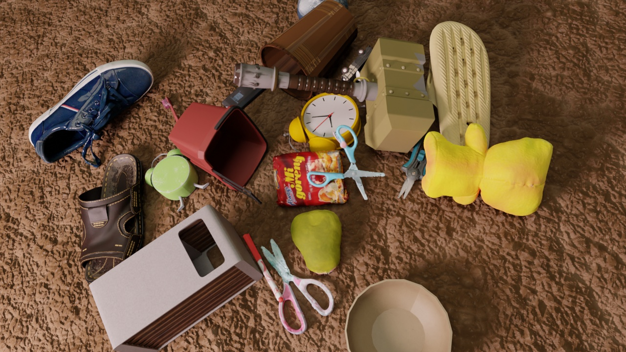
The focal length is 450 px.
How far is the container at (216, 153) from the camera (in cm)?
80.7
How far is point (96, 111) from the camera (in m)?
0.877
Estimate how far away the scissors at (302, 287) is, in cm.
75.5
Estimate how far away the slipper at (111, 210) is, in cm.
84.4
